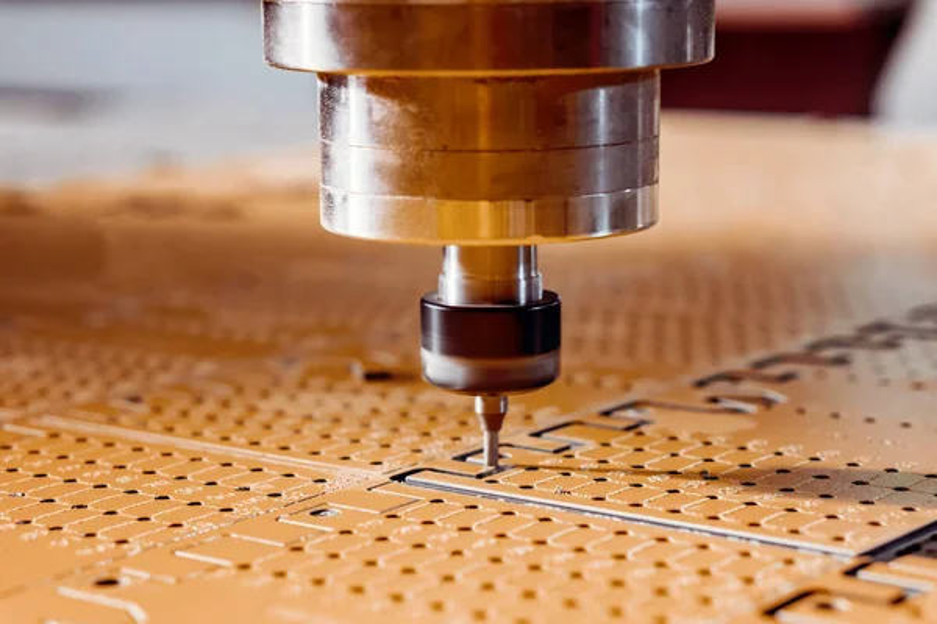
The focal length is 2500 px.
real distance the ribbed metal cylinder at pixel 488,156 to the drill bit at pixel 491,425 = 0.082 m
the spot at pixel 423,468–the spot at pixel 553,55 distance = 0.124 m
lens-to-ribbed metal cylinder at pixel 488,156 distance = 0.525 m
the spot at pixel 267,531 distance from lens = 0.546 m
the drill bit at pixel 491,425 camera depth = 0.583 m
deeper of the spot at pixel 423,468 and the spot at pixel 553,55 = the spot at pixel 423,468
